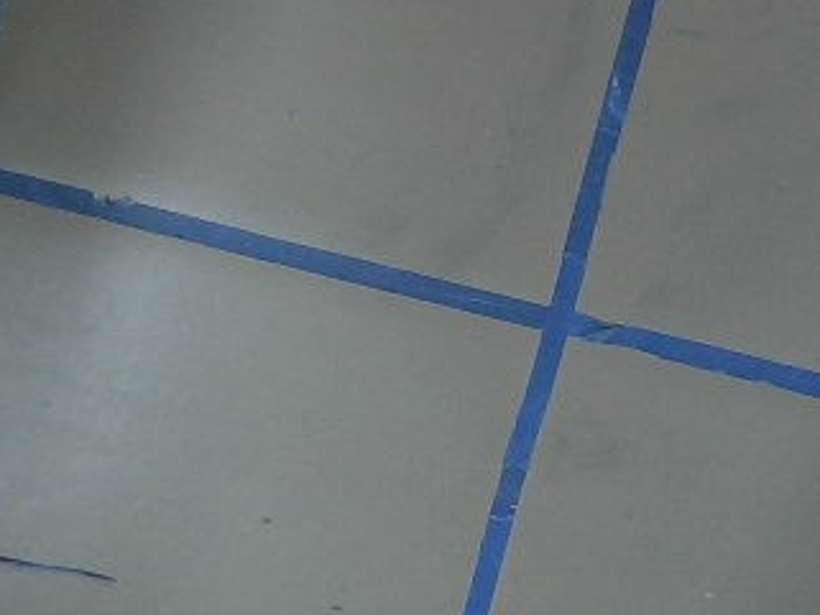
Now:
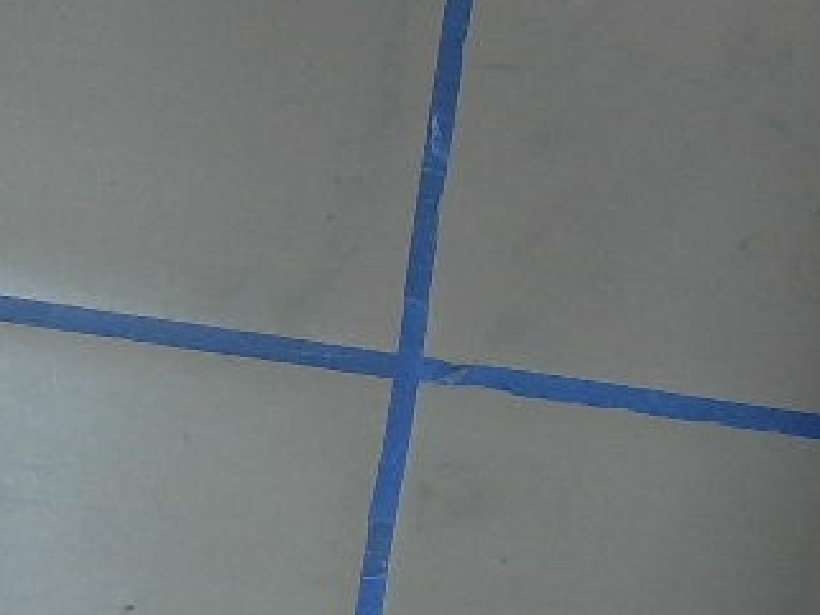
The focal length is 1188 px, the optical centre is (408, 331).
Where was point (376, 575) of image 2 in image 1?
[505, 516]
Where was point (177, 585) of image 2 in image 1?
[314, 505]
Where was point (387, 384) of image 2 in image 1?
[536, 335]
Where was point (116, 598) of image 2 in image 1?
[255, 511]
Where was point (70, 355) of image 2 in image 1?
[233, 277]
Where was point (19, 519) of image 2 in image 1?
[170, 427]
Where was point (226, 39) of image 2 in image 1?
out of view
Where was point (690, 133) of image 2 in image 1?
out of view
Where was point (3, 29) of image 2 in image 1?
out of view
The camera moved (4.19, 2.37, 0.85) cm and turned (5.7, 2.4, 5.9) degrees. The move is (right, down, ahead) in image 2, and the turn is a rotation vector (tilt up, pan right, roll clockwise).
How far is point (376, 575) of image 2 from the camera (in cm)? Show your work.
Same point in image 1: (505, 516)
Lens distortion: small
With the camera's turn undone = (505, 516) rotated by (-5.7, -2.4, -5.9) degrees = (482, 630)
Parallax in x = 482 - 376 = 106 px
Pixels from centre = 482 - 408 = 74 px
Depth = (focal length * move right - pixels from centre * move ahead) / parallax = (1188 * 4.19 - 74 * 0.85) / 106 = (4977.72 - 62.9) / 106 = 4914.82 / 106 = 46.4 cm
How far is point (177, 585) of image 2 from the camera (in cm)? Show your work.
Same point in image 1: (314, 505)
Lens distortion: small
With the camera's turn undone = (314, 505) rotated by (-5.7, -2.4, -5.9) degrees = (286, 640)
Parallax in x = 286 - 177 = 109 px
Pixels from centre = 286 - 408 = -122 px
Depth = (focal length * move right - pixels from centre * move ahead) / parallax = (1188 * 4.19 - (-122) * 0.85) / 109 = (4977.72 - (-103.7)) / 109 = 5081.42 / 109 = 46.6 cm
